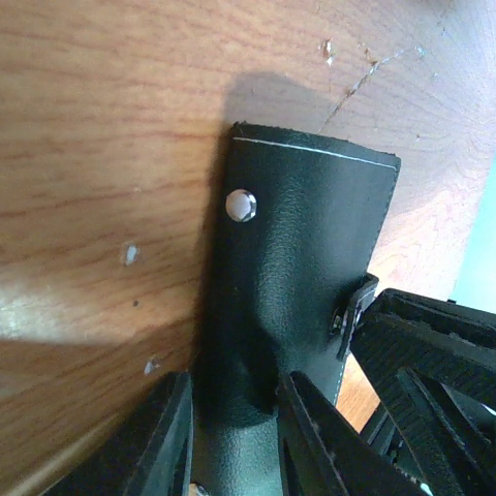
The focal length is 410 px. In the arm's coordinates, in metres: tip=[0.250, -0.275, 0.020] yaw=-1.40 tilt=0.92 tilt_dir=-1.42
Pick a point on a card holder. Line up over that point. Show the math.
Card holder: pixel (304, 258)
Spot straight below the gripper: (232, 397)
Offset right in the picture ≈ 0.019 m
Offset up in the picture ≈ 0.031 m
Picture right, in the arm's axes = (cos(yaw), sin(yaw)) = (cos(-1.40), sin(-1.40)) = (0.170, -0.985)
Picture up, in the arm's axes = (-sin(yaw), cos(yaw)) = (0.985, 0.170)
Move = offset right × picture right + offset up × picture up = 0.019 × (0.170, -0.985) + 0.031 × (0.985, 0.170) = (0.034, -0.013) m
Target = tip + move = (0.250, -0.275) + (0.034, -0.013) = (0.284, -0.288) m
Distance to move = √(0.034² + (-0.013)²) = 0.036 m
Lined up already (within 0.02 m)? 0.036 ≥ 0.02, so no
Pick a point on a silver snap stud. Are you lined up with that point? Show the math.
Silver snap stud: pixel (240, 206)
Spot straight below the gripper: (232, 397)
Offset right in the picture ≈ 0.006 m
Offset up in the picture ≈ 0.046 m
Picture right, in the arm's axes = (cos(yaw), sin(yaw)) = (cos(-1.40), sin(-1.40)) = (0.170, -0.985)
Picture up, in the arm's axes = (-sin(yaw), cos(yaw)) = (0.985, 0.170)
Move = offset right × picture right + offset up × picture up = 0.006 × (0.170, -0.985) + 0.046 × (0.985, 0.170) = (0.046, 0.002) m
Target = tip + move = (0.250, -0.275) + (0.046, 0.002) = (0.296, -0.273) m
Distance to move = √(0.046² + 0.002²) = 0.046 m
Lined up (within 0.02 m)? 0.046 ≥ 0.02, so no
